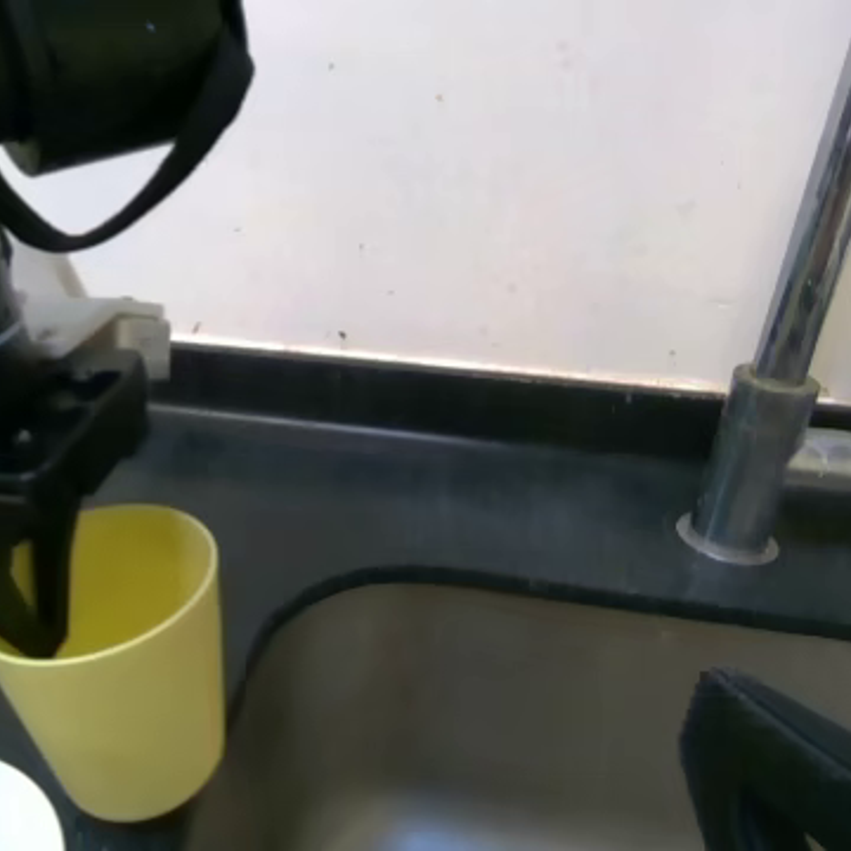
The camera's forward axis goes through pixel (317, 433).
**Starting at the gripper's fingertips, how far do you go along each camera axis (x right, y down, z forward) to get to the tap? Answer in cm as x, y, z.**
(21.0, -7.5, 23.9)

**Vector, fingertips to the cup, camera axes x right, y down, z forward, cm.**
(-5.2, 3.8, 11.8)

